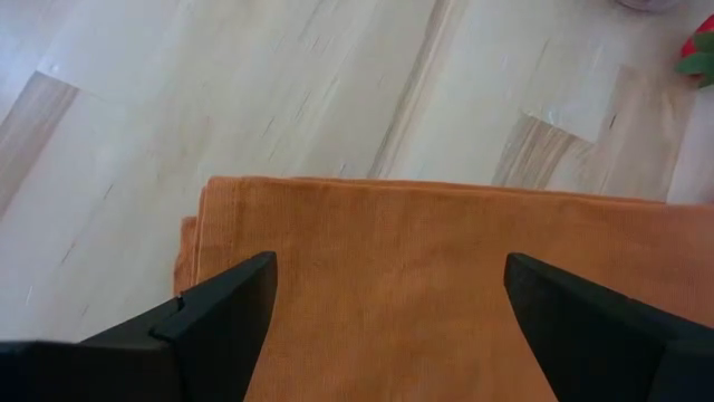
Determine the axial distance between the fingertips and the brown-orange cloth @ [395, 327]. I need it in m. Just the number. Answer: 0.033
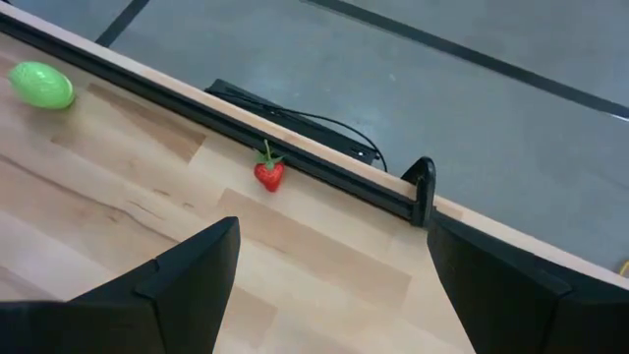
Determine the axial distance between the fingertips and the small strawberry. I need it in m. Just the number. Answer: 0.230
